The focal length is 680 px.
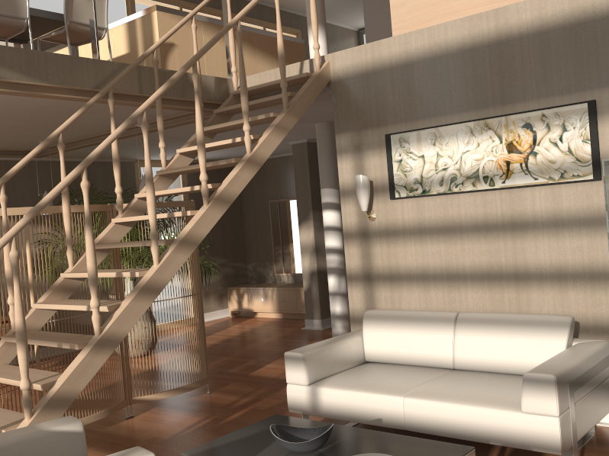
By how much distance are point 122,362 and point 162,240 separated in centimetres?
151

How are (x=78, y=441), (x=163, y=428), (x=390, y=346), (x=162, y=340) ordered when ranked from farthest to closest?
(x=162, y=340) > (x=163, y=428) > (x=390, y=346) > (x=78, y=441)

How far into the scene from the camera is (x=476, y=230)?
15.1ft

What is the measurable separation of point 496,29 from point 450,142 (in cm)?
81

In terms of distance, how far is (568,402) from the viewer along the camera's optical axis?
10.8 ft

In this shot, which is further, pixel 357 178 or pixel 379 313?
pixel 357 178

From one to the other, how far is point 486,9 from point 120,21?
4043 mm

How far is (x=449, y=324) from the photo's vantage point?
4.29 meters

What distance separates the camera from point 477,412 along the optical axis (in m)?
3.47

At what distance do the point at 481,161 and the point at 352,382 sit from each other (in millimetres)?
1713

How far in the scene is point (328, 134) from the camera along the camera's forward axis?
23.1 feet

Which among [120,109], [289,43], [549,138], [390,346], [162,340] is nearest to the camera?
[549,138]

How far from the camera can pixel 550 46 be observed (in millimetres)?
4200

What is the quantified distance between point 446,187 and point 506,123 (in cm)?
61

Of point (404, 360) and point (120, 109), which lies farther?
point (120, 109)

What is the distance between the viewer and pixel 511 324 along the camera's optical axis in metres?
4.02

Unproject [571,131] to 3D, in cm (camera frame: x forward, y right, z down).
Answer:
(414, 165, -60)

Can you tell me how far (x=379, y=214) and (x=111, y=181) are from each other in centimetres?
506

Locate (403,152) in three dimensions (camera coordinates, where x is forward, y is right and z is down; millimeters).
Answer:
(4939, 725, -557)

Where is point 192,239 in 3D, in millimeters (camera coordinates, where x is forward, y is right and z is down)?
(4209, -689, 73)

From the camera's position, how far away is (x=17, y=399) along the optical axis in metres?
6.20

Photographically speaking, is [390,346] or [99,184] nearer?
[390,346]

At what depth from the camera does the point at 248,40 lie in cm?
764
